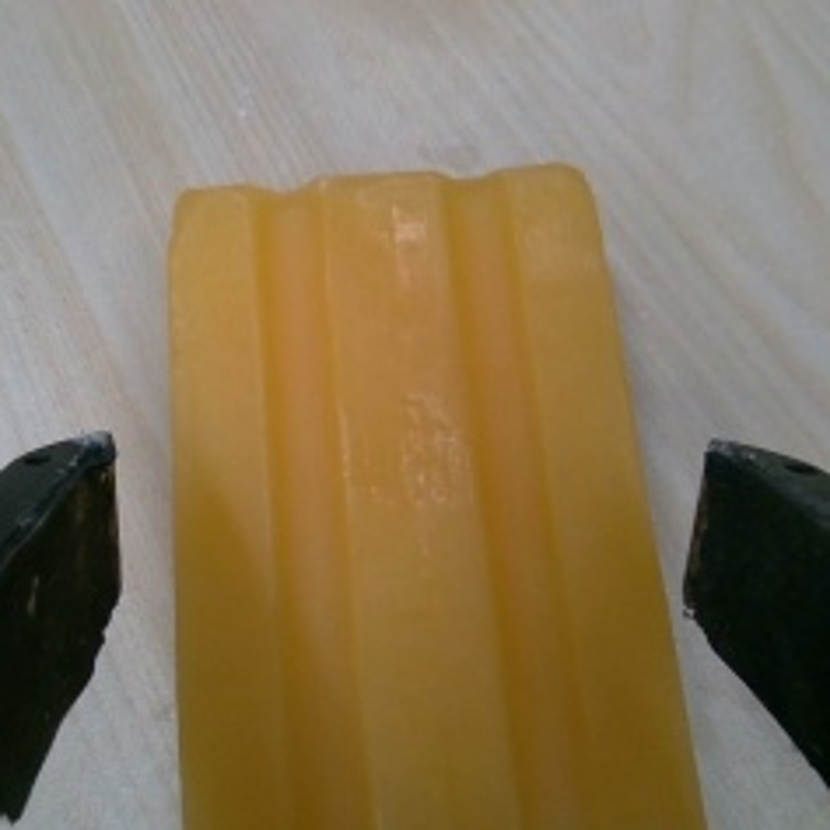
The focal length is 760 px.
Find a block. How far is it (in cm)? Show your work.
Pixel: (422, 527)
Edge pixels: (175, 516), (645, 501)
Size in the image = √((645 − 175)² + (516 − 501)²) = 470 px
True size ≈ 6.9 cm
Depth = focal length × true size ÷ size in the image = 760 × 6.9 ÷ 470 = 11.2 cm
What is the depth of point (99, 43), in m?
0.17
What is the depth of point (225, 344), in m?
0.12
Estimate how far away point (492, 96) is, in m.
0.16
